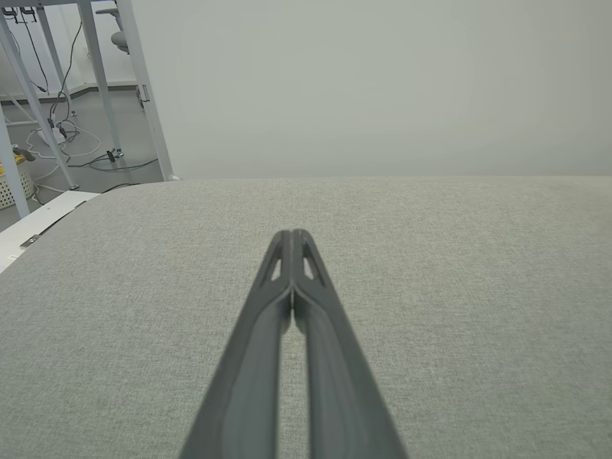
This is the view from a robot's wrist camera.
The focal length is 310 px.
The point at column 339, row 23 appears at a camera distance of 54 cm.
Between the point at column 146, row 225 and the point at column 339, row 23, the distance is 48 cm.
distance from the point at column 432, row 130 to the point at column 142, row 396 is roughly 66 cm
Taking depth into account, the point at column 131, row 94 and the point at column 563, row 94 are 301 cm apart.
